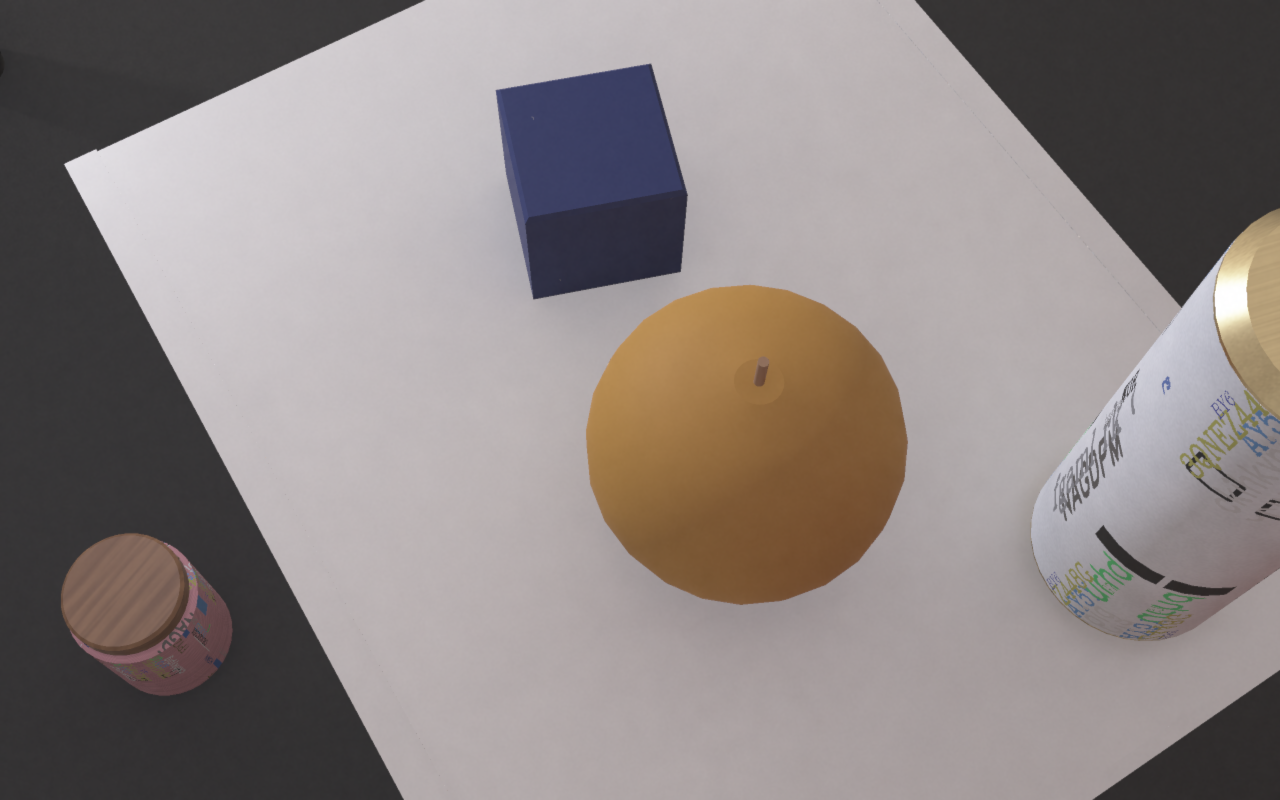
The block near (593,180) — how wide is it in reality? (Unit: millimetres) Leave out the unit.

45

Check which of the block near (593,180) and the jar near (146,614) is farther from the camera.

jar

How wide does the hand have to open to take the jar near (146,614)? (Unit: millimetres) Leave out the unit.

77

